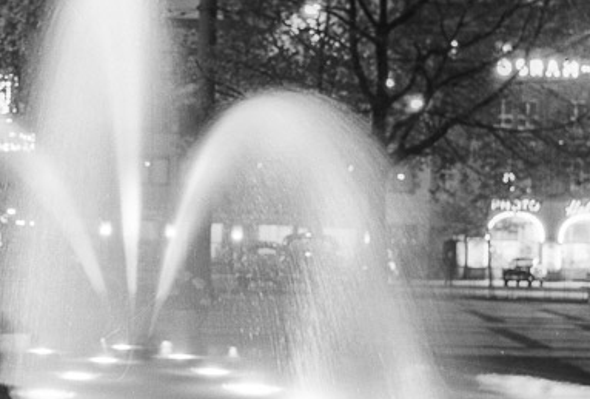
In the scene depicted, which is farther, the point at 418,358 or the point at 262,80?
the point at 262,80

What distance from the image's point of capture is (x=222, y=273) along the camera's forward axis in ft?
194

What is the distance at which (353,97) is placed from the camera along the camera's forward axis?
3209cm

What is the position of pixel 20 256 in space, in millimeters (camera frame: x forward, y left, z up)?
(42250, 7368, -1538)

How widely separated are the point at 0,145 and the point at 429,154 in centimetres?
1326

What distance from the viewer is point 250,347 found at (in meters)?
21.8

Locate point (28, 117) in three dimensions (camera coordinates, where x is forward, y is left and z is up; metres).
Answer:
(44.63, 7.58, 2.32)

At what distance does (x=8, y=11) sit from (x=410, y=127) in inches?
839

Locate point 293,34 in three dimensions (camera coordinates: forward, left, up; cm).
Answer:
(3151, 3, 329)

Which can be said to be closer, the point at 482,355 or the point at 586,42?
the point at 482,355

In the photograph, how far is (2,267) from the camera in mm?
49203

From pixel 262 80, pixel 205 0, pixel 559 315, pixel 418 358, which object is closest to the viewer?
pixel 418 358

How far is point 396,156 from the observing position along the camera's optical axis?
32.6 metres

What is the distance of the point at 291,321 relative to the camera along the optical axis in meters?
31.5

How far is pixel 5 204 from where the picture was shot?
56.4m

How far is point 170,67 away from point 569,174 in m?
8.63

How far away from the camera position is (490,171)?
34.0 meters

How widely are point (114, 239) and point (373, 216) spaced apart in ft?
17.6

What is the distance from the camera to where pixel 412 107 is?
3383 cm

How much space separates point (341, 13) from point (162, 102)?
4053mm

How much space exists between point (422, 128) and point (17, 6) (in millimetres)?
20315

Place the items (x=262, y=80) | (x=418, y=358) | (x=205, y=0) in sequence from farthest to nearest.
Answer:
(x=262, y=80) > (x=205, y=0) > (x=418, y=358)
